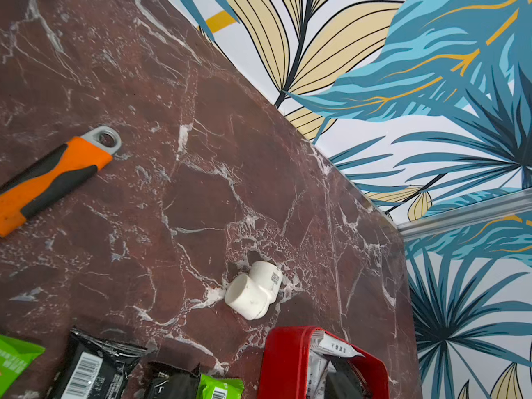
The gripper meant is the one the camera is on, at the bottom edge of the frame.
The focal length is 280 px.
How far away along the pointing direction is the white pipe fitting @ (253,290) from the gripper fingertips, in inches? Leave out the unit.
6.3
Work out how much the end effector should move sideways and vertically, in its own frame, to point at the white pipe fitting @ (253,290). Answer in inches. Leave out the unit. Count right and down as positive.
(-0.1, 3.5)
